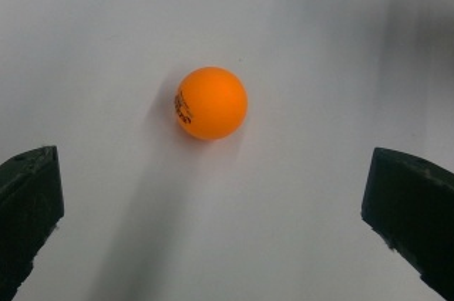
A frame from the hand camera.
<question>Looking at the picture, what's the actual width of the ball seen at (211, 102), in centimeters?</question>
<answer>3.9 cm.</answer>
